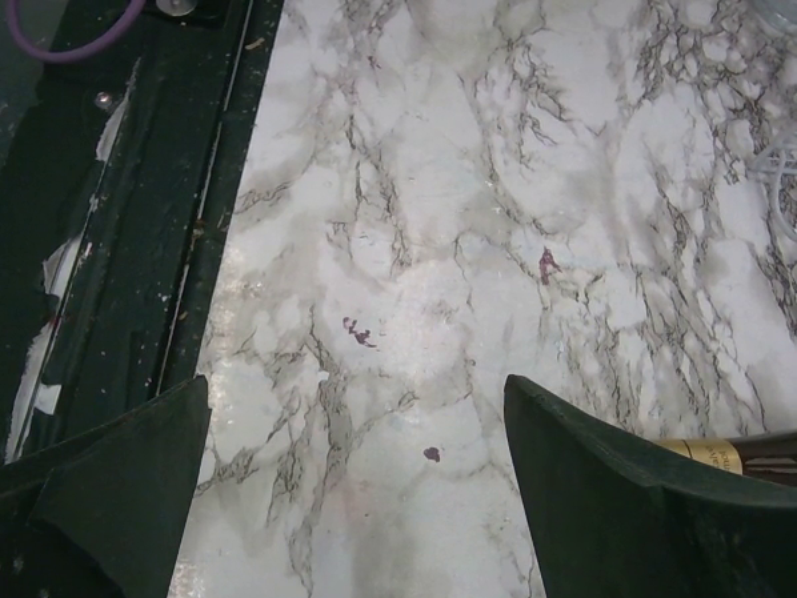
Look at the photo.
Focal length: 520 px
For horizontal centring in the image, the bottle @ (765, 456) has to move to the left.
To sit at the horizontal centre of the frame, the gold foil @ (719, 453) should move left.
